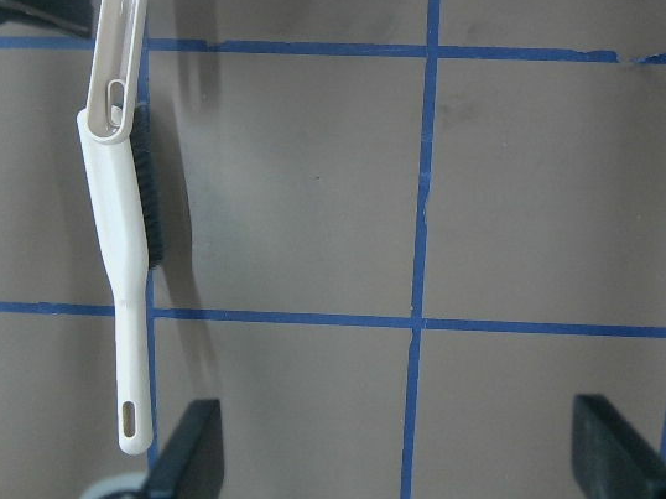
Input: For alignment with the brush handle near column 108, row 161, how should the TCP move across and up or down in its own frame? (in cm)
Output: The gripper should go 20.3 cm to the left and 6.3 cm up.
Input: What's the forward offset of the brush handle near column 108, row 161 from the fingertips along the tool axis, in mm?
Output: 295 mm in the pointing direction.
